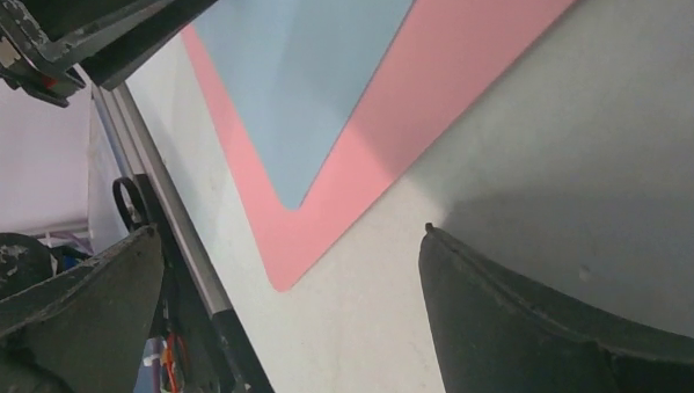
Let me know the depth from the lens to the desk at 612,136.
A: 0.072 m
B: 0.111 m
B
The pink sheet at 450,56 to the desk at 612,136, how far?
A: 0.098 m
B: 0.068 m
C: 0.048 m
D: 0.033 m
C
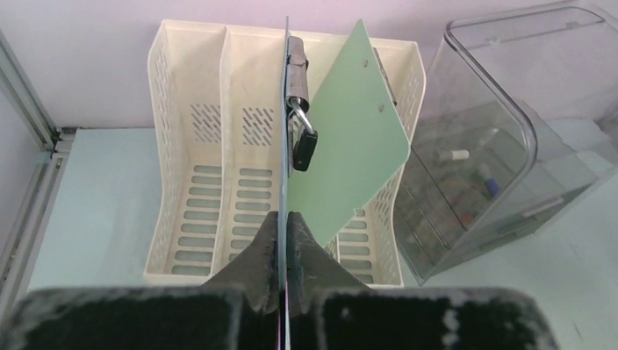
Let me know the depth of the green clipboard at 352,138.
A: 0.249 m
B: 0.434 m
B
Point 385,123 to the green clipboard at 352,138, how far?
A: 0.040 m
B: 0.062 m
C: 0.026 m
B
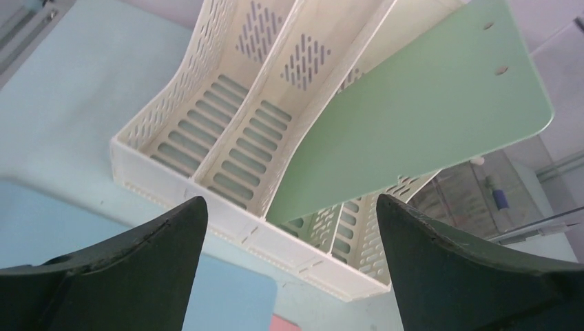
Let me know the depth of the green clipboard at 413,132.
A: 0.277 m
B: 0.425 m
A
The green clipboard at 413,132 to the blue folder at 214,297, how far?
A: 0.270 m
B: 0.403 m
A
